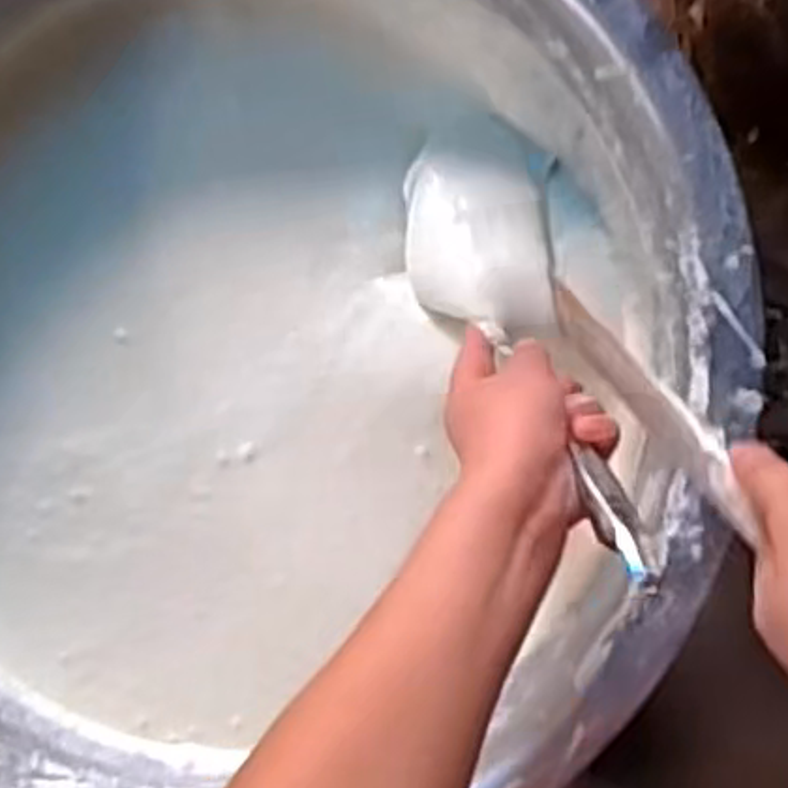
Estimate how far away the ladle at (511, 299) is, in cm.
58.8
